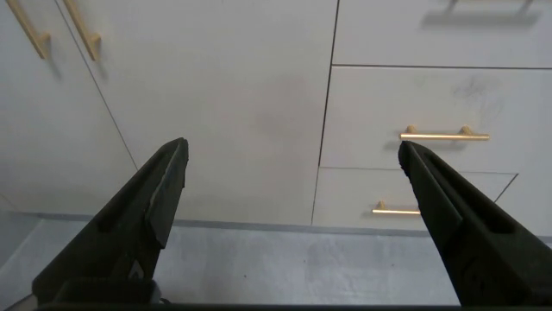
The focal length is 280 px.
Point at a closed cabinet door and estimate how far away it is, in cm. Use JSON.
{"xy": [216, 103], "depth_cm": 46.1}
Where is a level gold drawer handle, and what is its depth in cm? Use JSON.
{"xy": [444, 134], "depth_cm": 46.9}
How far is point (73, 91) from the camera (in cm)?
46.0
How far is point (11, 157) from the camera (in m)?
0.58
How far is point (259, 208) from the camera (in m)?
0.65
